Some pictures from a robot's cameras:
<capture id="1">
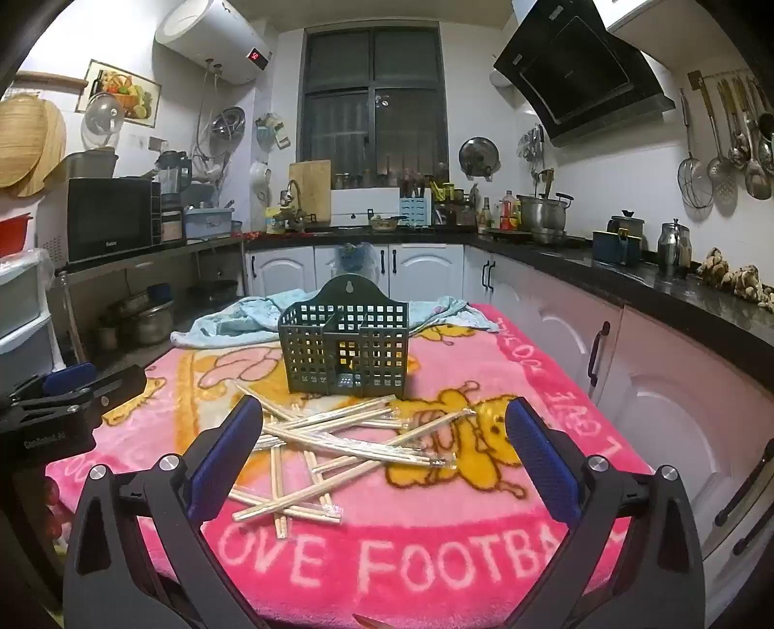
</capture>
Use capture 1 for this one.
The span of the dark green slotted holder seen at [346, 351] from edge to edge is 176mm.
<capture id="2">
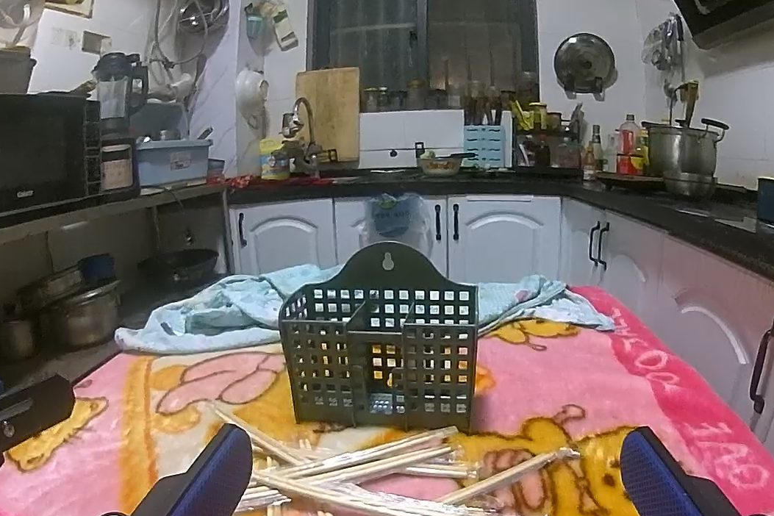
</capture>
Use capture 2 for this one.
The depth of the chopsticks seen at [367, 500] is 302mm.
